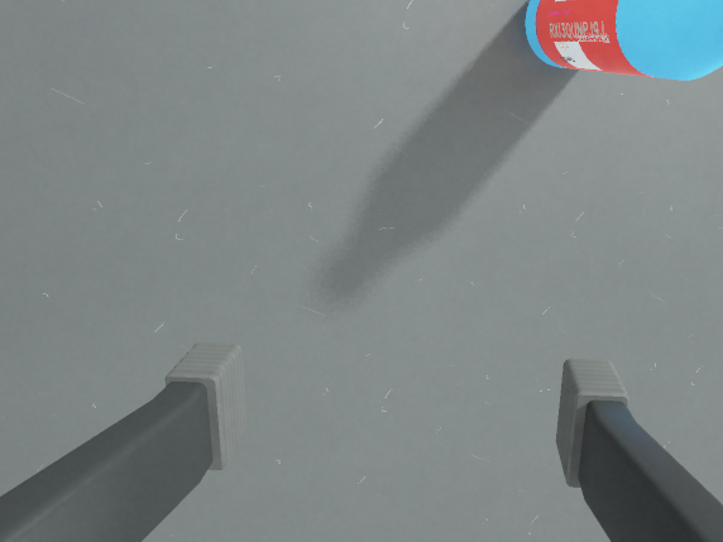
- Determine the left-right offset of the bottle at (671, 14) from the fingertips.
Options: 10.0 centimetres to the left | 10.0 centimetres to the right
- 10.0 centimetres to the right
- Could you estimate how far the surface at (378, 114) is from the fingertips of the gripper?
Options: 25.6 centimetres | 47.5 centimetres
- 25.6 centimetres
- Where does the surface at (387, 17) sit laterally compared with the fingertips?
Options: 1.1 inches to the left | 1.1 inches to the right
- 1.1 inches to the left
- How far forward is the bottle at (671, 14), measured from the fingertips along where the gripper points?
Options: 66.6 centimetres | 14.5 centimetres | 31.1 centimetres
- 14.5 centimetres
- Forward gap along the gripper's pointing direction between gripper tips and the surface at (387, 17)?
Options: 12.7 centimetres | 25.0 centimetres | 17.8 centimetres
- 25.0 centimetres
